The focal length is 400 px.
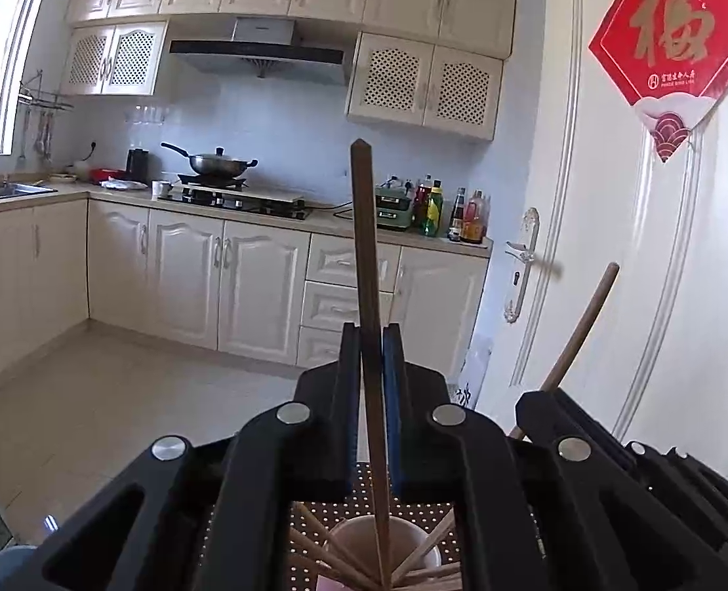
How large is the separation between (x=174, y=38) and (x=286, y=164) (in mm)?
998

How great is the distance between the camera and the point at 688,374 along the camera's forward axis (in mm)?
383

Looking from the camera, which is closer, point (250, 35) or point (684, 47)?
point (684, 47)

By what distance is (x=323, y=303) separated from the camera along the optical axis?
5.957 ft

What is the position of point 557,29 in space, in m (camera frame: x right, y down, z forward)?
(0.411, -0.542, 0.646)

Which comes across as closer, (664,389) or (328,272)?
(664,389)

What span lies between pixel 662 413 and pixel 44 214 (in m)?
2.09

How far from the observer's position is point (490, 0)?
5.071ft

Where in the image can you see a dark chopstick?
(366,251)

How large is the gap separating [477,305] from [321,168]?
1087 mm

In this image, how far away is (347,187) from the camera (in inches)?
84.20

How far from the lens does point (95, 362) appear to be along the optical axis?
160.6 centimetres

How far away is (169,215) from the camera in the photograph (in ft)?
5.59

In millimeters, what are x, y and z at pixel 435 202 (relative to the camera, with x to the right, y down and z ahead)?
(337, -438, 1869)

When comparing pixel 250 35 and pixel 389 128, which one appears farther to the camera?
pixel 389 128

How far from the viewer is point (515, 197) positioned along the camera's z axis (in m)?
1.57

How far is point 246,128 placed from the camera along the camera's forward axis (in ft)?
6.66

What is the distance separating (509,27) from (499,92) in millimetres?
350
